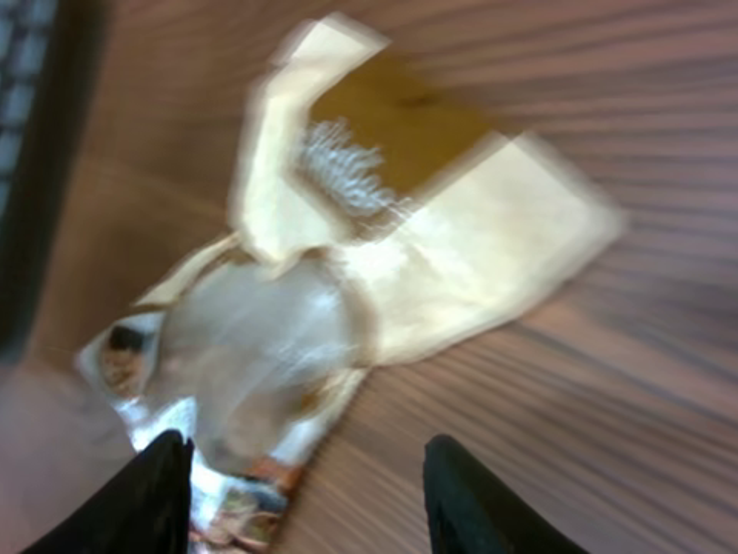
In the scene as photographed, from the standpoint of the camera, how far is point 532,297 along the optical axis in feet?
0.57

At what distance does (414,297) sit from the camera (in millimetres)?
168

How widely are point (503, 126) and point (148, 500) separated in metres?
0.17

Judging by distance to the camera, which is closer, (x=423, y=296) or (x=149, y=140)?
(x=423, y=296)

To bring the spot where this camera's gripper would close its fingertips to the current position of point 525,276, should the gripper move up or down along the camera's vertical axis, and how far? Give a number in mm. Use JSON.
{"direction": "up", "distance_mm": 35}

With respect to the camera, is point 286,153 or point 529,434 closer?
point 529,434

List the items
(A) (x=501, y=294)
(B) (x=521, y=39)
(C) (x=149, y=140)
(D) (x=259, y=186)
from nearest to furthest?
1. (A) (x=501, y=294)
2. (B) (x=521, y=39)
3. (D) (x=259, y=186)
4. (C) (x=149, y=140)

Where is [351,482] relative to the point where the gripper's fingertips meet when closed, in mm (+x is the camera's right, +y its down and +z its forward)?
(2, 49, 109)

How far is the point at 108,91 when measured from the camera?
36.6cm

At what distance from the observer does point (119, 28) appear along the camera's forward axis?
0.37 m

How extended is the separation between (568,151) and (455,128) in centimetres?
3.8

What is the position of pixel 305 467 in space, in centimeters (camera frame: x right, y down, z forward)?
(-2.8, 8.3, 21.7)

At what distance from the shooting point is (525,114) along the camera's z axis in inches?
7.18

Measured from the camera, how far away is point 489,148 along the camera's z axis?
171mm

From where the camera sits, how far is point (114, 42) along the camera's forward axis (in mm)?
371

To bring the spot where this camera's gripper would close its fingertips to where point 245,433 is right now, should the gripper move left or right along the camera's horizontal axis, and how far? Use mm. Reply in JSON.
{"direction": "left", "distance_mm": 40}

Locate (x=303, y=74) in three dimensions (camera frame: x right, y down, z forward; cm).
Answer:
(-2.8, -8.6, 20.8)

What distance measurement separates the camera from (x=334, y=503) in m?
0.21

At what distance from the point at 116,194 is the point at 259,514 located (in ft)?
0.82

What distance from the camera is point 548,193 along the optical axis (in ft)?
0.53

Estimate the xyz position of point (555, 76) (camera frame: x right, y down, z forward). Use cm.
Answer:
(6.4, -6.9, 17.8)

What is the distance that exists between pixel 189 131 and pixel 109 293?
0.13 meters

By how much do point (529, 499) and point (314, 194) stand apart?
0.13m

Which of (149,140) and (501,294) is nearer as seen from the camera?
(501,294)

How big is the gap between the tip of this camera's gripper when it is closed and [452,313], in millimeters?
83

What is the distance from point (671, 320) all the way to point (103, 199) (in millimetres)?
351

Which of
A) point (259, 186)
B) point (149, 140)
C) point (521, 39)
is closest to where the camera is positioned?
point (521, 39)
